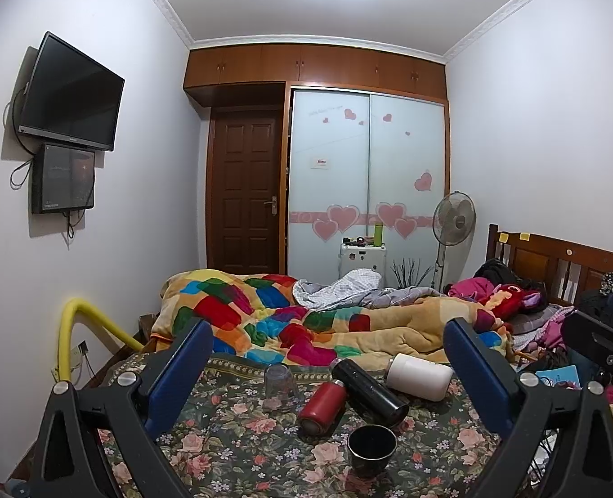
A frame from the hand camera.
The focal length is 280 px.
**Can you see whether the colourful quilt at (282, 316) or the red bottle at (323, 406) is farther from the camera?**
colourful quilt

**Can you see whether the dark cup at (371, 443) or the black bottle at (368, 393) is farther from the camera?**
black bottle

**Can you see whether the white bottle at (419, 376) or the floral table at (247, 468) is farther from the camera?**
white bottle

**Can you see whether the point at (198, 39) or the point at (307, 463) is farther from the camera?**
point at (198, 39)

